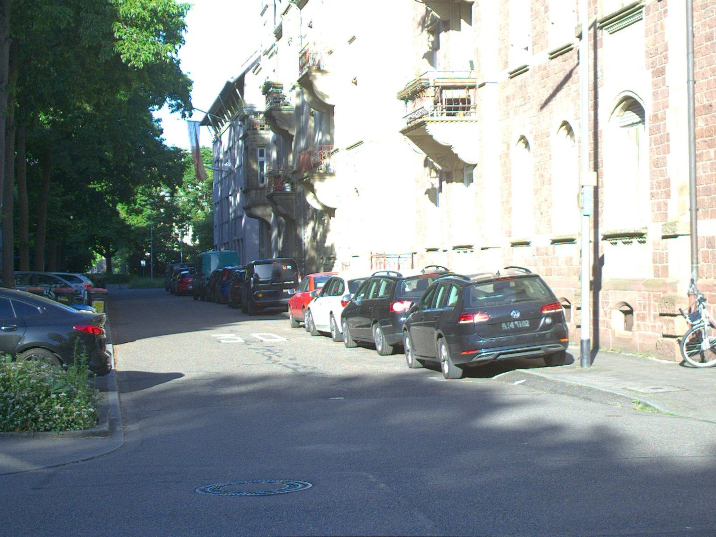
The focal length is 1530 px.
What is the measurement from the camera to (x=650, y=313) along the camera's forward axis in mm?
23163

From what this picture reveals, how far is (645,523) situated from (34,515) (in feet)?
11.5

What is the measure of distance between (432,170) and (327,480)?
3025cm

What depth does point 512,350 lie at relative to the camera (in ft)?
68.8

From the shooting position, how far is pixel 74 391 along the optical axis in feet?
49.4

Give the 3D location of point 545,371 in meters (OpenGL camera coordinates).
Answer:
(2.56, -1.40, -20.94)

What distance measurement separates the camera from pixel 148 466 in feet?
39.4

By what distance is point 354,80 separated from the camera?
170 ft

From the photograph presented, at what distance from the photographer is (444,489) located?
9.81 meters

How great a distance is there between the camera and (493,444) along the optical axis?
1269cm

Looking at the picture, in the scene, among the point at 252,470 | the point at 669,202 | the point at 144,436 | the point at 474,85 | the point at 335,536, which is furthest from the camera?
the point at 474,85

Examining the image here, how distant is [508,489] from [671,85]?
44.9 ft

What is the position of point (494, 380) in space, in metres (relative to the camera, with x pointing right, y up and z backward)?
(1.86, -1.52, -20.95)

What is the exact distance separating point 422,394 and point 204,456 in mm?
6500

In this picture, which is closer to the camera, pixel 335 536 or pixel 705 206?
pixel 335 536

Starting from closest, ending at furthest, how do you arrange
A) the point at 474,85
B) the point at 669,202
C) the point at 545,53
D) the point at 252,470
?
the point at 252,470, the point at 669,202, the point at 545,53, the point at 474,85

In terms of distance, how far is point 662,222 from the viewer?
2275 cm

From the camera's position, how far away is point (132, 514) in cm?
903

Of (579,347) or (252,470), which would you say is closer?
(252,470)

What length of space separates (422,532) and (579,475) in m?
2.48

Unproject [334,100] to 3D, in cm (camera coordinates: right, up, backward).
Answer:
(-86, 600, -5516)

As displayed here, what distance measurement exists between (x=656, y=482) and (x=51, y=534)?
3.95 meters
